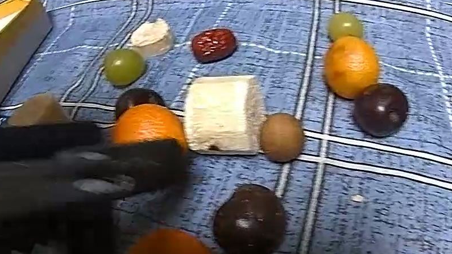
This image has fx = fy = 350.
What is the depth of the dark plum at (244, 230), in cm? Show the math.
Physical size ≈ 2.8 cm
Edge pixels: (225, 252), (277, 196)
Size in pixels = √((277 − 225)² + (252 − 196)²) = 76 px
Depth = focal length × physical size / size in pixels = 350 × 2.8 / 76 = 12.9 cm
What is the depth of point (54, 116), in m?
0.17
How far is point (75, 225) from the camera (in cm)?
6.1
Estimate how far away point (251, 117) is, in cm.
14.6
